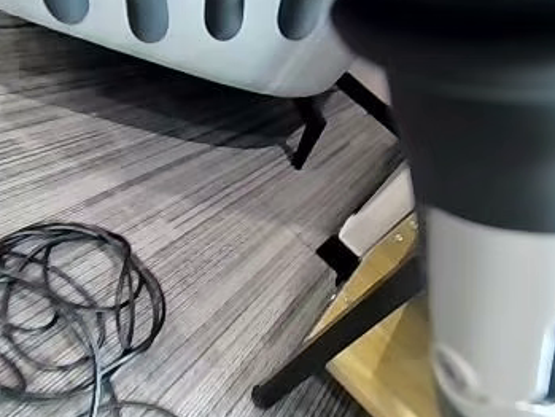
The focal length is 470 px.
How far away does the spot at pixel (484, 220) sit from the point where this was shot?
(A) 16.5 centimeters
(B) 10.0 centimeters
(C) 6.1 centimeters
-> (C)
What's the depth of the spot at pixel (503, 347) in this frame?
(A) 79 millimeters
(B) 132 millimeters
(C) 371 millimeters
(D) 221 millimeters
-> (A)
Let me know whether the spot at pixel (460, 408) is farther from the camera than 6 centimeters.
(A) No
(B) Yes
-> (B)
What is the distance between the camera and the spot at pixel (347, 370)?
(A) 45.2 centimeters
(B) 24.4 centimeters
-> (A)
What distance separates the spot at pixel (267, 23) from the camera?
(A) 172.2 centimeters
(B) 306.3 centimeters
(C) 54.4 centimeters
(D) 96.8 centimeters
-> (C)
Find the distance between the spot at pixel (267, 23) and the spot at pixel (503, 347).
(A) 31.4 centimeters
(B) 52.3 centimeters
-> (B)
